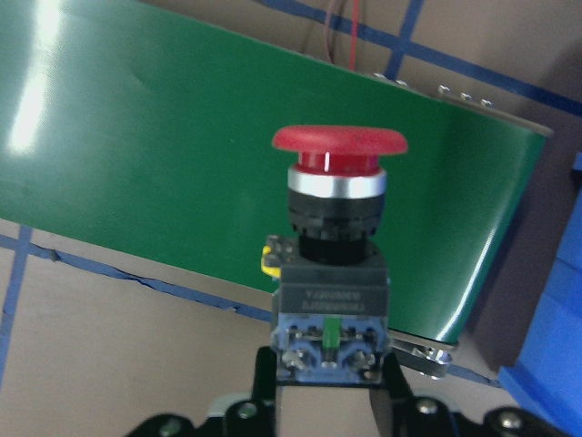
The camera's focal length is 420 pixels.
Q: For this image, determine the depth of pixel column 456, row 267. Tell me briefly.
A: Roughly 0.281 metres.
Q: How far away from the viewer does pixel column 467, row 52 sit? Answer in a sentence.
A: The depth is 0.317 metres.
Q: How far away from the viewer does pixel column 421, row 221 sit? Answer in a sentence.
A: I'd say 0.273 metres.
Q: Guess how far pixel column 84, row 270 is from the lens. Tell me briefly.
A: Close to 0.349 metres.
Q: Pixel column 389, row 218 — depth? Tell me briefly.
A: Estimated at 0.273 metres.
